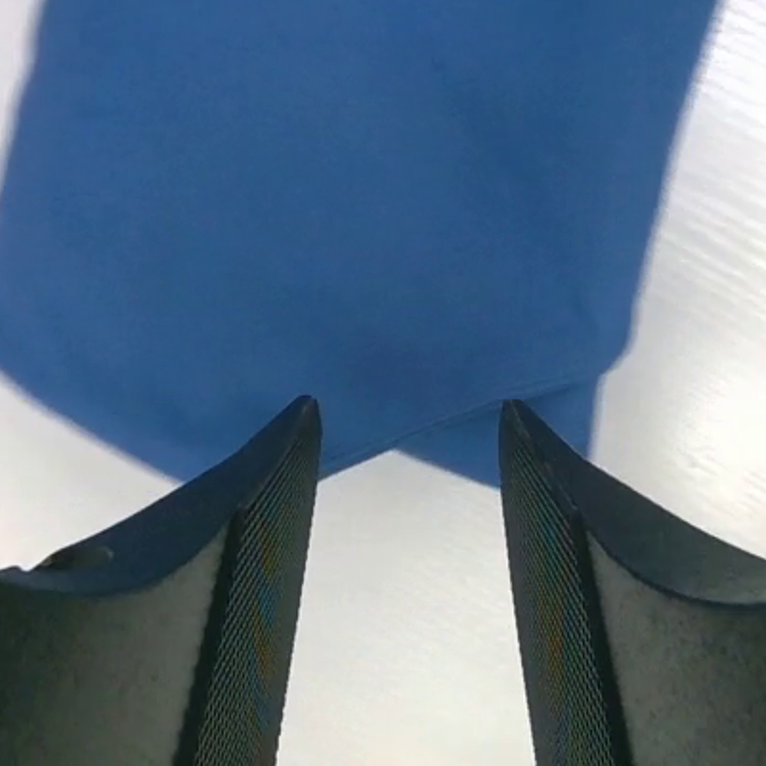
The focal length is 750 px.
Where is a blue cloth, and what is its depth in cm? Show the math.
Pixel: (352, 102)
Edge pixels: (8, 157), (663, 165)
Size in pixels = sqrt((663 - 8)**2 + (165 - 157)**2) = 655 px
Physical size ~ 20.3 cm
Depth = focal length * physical size / size in pixels = 750 * 20.3 / 655 = 23.2 cm
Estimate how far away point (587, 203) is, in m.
0.205
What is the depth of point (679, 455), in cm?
27.8
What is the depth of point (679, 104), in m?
0.208
